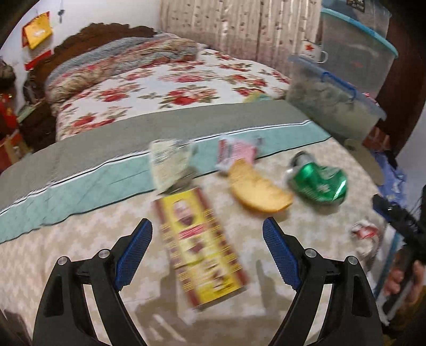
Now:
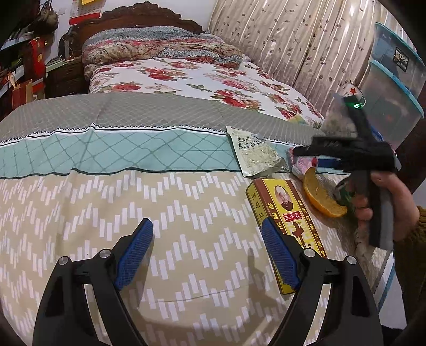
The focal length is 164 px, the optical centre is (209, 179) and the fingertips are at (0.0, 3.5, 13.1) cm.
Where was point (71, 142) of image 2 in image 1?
[38, 201]
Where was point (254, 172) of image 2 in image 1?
[166, 187]
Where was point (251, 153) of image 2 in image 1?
[164, 167]
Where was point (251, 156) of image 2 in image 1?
[163, 171]
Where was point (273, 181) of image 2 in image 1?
[176, 195]
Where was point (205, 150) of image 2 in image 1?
[127, 177]
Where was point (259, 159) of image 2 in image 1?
[170, 172]
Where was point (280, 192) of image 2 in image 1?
[179, 208]
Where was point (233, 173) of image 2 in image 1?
[147, 194]
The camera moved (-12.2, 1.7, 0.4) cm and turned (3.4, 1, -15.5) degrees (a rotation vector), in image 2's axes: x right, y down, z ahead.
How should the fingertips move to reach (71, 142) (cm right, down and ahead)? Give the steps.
Match in image 1: (38, 201)
Lens distortion: too large to triangulate
Estimated depth ≈ 15.5 cm
Right of the camera ≈ -18.2 cm
Down from the camera ≈ -4.8 cm
Offset = (right, down, depth) - fingertips = (-18.2, -4.8, 15.5) - (0.0, 3.5, 13.1) = (-18.2, -8.3, 2.4) cm
Would closing now pinch that exact spot? no
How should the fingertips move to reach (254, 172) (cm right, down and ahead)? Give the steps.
Match in image 1: (166, 187)
Lens distortion: small
Without the rotation = (166, 187) rotated by (-3.4, -1, 15.5) degrees = (161, 184)
Parallax in x = 161 - 254 = -93 px
Pixels from centre = 161 - 209 = -48 px
Depth = (focal length × move right - pixels from centre × move ahead) / parallax = (164 × (-12.2) - (-48) × 0.4) / (-93) = (-2000.8 - (-19.2)) / (-93) = -1981.6 / (-93) = 21.3 cm
Right of the camera ≈ 6.0 cm
Down from the camera ≈ -0.9 cm
Offset = (right, down, depth) - fingertips = (6.0, -0.9, 21.3) - (0.0, 3.5, 13.1) = (6.0, -4.4, 8.2) cm
Would closing now pinch that exact spot? no
